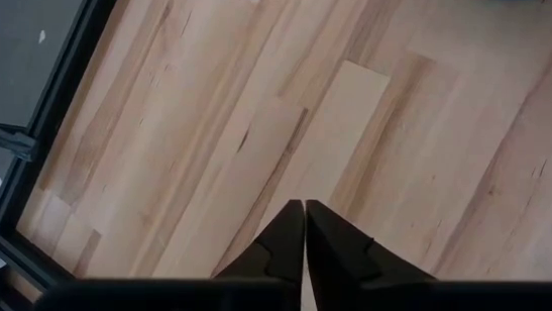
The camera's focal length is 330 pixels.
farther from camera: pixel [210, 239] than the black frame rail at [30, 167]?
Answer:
no
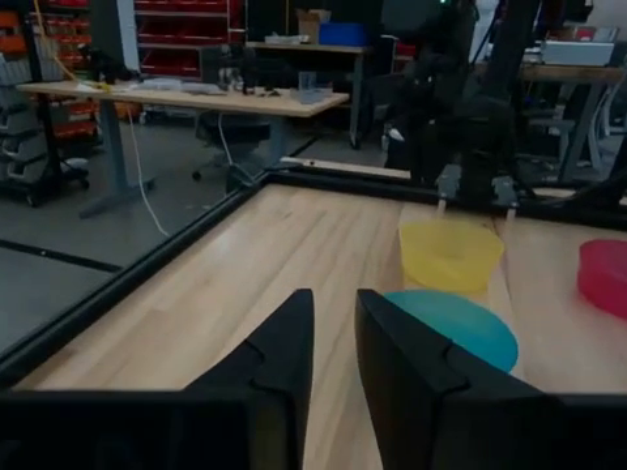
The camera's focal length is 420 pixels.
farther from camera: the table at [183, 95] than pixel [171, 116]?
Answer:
no
